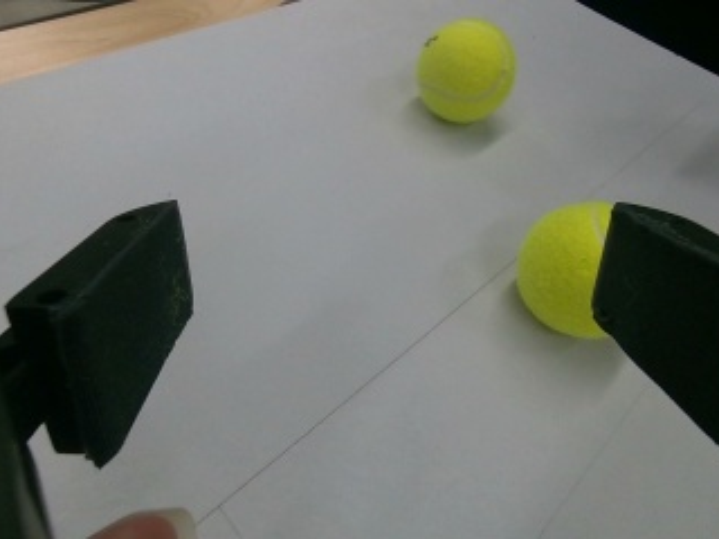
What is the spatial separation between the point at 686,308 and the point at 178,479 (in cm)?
17.9

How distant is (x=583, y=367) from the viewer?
0.800 ft

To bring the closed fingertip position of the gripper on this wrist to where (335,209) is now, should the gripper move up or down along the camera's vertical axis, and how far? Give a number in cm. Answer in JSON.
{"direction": "up", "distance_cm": 3.0}

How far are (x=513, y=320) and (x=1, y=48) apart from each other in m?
0.419

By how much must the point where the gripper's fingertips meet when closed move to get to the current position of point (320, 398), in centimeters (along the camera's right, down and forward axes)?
(-2.2, 6.1, 10.6)

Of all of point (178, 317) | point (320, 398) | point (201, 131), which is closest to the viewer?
point (178, 317)

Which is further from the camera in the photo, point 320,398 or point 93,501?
point 320,398

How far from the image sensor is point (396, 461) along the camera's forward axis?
7.96 inches

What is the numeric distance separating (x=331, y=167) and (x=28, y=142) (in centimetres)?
17.8

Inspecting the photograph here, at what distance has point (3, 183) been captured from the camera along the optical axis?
10.33 inches

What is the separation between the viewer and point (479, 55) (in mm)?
304

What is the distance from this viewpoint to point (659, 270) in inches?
3.25

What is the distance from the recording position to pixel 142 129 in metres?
0.303

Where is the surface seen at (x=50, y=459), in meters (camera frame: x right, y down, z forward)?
(-0.117, 0.072, 0.183)

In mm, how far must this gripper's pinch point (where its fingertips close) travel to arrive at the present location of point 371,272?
152

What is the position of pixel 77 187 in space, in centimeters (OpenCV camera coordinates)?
(-15.5, -4.5, 26.7)

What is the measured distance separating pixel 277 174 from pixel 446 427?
0.174 meters

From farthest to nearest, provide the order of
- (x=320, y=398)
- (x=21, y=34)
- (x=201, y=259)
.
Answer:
(x=21, y=34) > (x=201, y=259) > (x=320, y=398)

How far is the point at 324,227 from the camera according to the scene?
274mm

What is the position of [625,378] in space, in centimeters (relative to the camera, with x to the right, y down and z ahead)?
(13.4, 5.5, 24.4)

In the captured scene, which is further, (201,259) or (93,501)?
(201,259)

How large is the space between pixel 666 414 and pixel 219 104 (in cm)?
31.8

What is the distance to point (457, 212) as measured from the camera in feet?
0.975

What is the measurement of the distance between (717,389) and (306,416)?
0.162 metres

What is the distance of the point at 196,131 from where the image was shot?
0.308 meters

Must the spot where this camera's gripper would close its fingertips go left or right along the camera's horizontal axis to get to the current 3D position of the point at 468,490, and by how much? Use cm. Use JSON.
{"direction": "right", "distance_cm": 4.0}

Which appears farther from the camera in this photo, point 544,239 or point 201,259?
point 201,259
